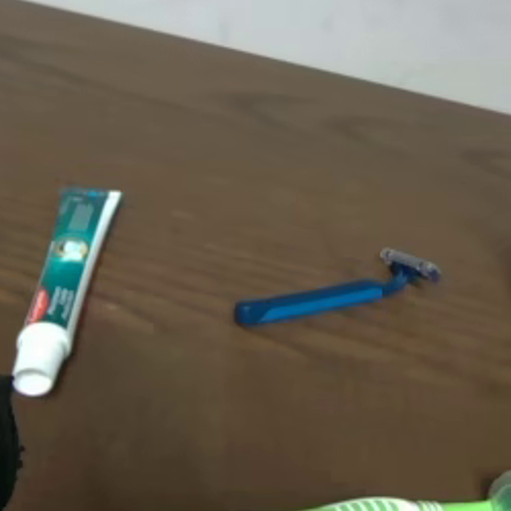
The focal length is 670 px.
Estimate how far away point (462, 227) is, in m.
0.454
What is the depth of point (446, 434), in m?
0.305
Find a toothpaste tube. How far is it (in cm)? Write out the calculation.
Location: (64, 287)
Edge pixels: (39, 282), (85, 297)
Apparent size = √((85 - 39)² + (297 - 282)²) = 48 px
True size ≈ 2.2 cm
Distance from the camera = focal length · true size / apparent size = 670 · 2.2 / 48 = 30.7 cm
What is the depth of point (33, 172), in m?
0.390
